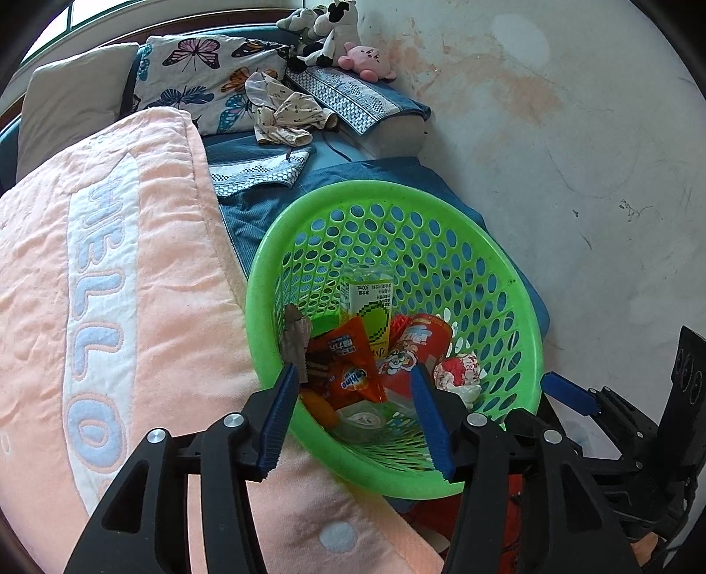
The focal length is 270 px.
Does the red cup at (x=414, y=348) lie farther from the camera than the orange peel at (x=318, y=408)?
yes

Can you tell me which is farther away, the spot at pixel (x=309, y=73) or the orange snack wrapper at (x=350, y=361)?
spot at pixel (x=309, y=73)

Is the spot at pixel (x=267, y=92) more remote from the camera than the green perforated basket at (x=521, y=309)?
yes

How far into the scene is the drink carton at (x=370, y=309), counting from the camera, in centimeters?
29.9

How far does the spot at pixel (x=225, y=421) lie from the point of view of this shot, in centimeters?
7.1

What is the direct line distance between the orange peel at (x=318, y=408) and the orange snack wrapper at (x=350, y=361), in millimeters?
56

